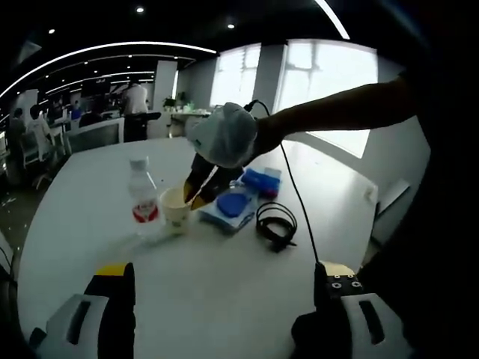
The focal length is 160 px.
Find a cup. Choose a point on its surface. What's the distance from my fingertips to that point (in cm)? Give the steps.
Where the fingertips would meet: at (228, 251), depth ≈ 12.4 cm
Cup: at (175, 211), depth ≈ 28.7 cm
Forward = object depth − fingertip depth = 28.7 − 12.4 = 16.3 cm
Right of the fingertips ≈ -10.3 cm
Down from the fingertips ≈ -1.1 cm
Total distance = √(forward² + right² + down²) = √(16.3² + (-10.3)² + (-1.1)²) = 19.3 cm
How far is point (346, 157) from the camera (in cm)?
182.2
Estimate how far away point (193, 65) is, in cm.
443.3
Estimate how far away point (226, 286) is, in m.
0.245
